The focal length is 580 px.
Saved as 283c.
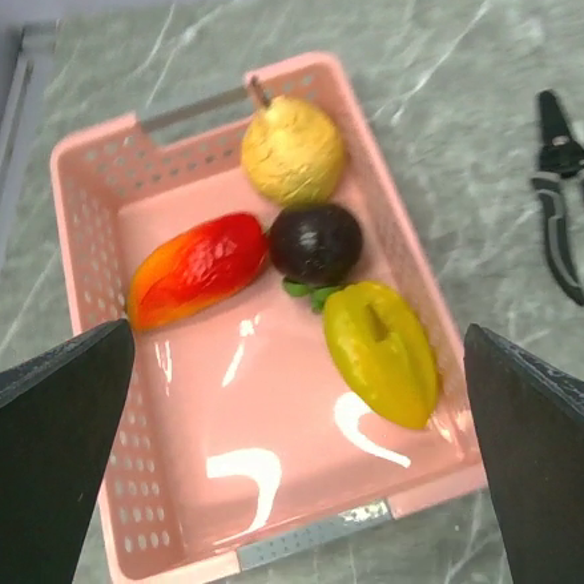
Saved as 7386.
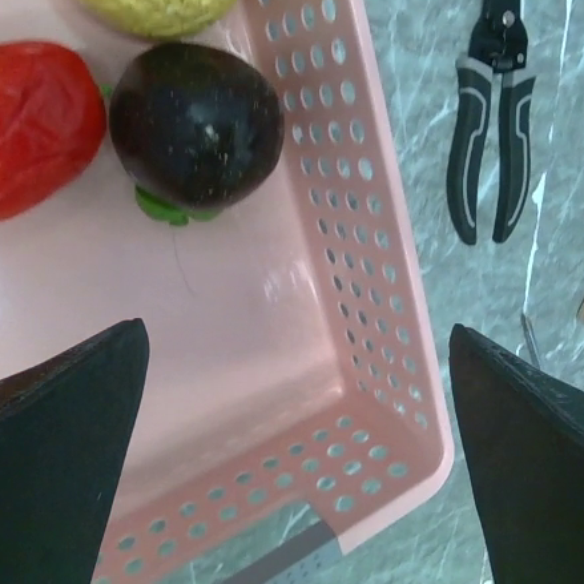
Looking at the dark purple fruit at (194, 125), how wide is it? 6.3 centimeters.
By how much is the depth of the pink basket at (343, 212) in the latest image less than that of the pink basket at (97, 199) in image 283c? 17.9 centimeters.
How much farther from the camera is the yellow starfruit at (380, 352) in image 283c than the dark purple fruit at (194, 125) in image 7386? 14.7 centimeters.
